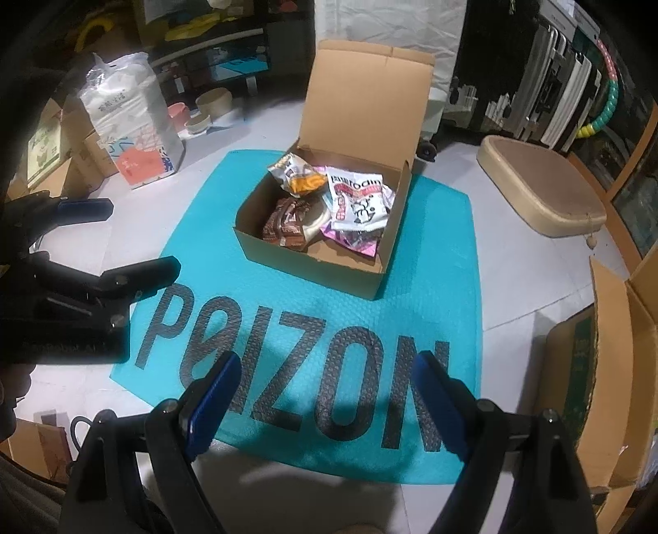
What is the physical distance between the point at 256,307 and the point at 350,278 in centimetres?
16.0

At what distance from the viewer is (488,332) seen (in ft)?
1.239

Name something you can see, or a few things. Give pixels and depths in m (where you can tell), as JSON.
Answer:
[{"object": "large open carton", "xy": [608, 369]}, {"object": "open cardboard box", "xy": [309, 270], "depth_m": 0.387}, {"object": "teal mat", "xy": [435, 255], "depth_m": 0.443}]

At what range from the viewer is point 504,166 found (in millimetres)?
512

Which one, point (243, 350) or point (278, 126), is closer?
point (243, 350)

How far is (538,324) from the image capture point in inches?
14.92

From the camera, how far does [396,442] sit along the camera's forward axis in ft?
0.977

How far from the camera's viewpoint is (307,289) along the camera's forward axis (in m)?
0.414

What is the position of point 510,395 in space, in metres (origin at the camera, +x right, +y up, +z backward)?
(0.320, -0.195, -0.323)

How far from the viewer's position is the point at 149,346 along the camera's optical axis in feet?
1.180

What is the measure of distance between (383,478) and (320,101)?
645 millimetres

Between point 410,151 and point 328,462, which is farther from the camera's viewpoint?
point 410,151

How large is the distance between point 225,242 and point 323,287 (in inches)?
8.43

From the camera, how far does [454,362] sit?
1.148ft

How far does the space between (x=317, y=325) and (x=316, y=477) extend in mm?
234

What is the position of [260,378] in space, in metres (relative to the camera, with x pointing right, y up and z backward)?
(-0.097, -0.140, -0.346)

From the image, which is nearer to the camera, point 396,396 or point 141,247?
point 396,396

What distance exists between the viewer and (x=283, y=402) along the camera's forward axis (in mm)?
330
